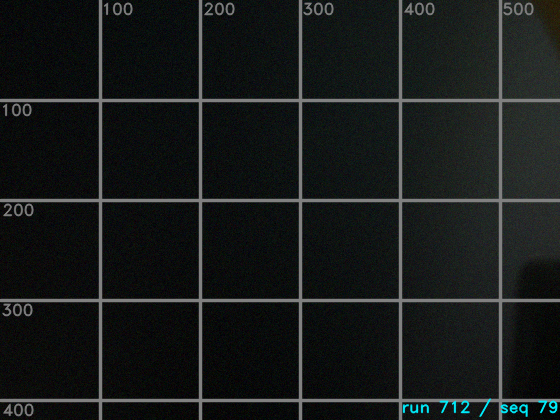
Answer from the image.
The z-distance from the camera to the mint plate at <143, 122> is 18.7 cm.
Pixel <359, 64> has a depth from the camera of 18.4 cm.
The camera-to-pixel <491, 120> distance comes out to 18.6 cm.
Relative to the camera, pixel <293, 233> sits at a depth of 19.3 cm.
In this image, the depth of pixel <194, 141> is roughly 18.8 cm.
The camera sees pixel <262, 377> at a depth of 20.1 cm.
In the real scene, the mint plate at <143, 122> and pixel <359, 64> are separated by 3.4 cm, point to point.
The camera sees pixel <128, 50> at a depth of 18.4 cm.
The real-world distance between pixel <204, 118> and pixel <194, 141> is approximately 0.4 cm.
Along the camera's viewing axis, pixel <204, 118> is 18.7 cm out.
